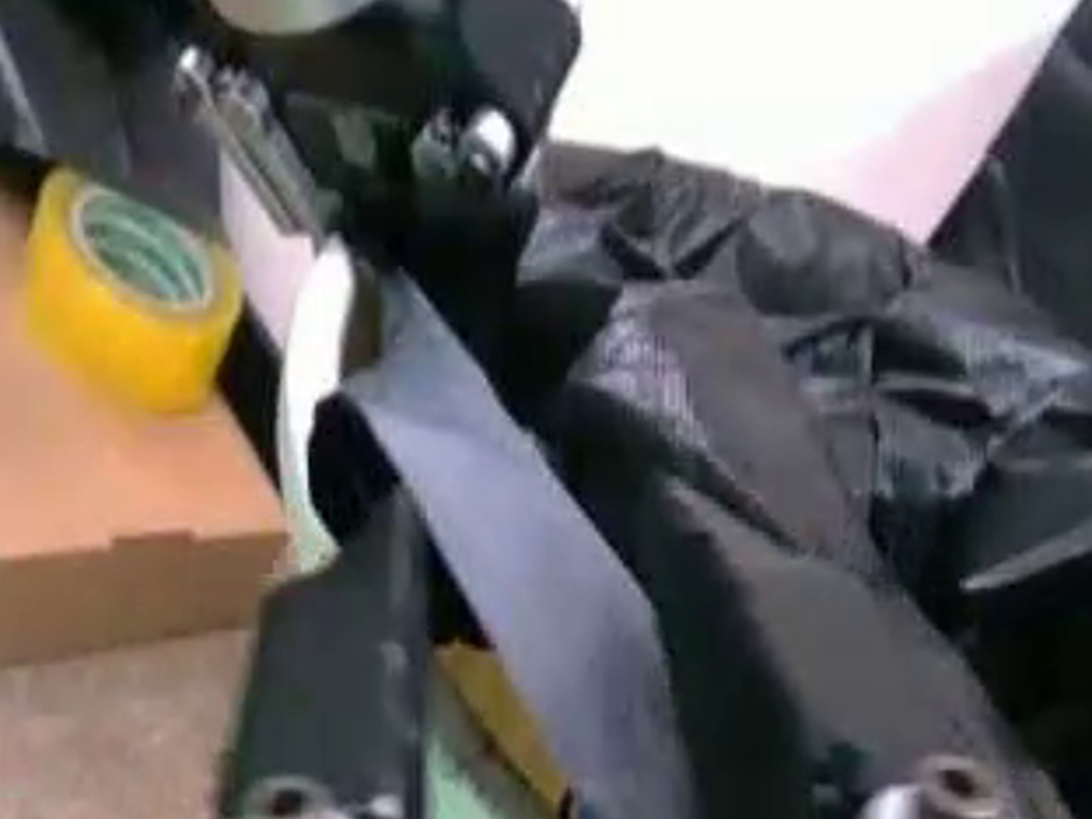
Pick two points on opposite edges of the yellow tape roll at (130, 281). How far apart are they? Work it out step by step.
Real size ≈ 9.9 cm
Edges: (83, 376), (163, 216)
Size in pixels = sqrt((163 - 83)^2 + (376 - 216)^2) = 179 px
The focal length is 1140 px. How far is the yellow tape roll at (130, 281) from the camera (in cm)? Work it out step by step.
Depth = focal length * real size / size in pixels = 1140 * 9.9 / 179 = 63.1 cm
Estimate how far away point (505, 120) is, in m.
0.225
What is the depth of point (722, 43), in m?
0.558
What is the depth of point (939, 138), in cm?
49.4
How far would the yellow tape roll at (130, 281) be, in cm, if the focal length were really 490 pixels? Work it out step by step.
Depth = focal length * real size / size in pixels = 490 * 9.9 / 179 = 27.1 cm
